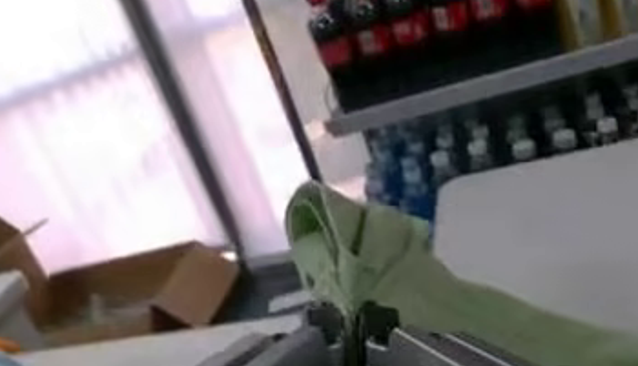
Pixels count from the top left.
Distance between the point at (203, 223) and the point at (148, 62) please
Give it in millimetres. 603 mm
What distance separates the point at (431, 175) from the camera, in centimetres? 118.8 cm
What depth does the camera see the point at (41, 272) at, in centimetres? 221.9 cm
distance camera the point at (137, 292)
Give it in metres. 2.228 m
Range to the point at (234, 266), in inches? 84.1 in
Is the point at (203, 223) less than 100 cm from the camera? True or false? false
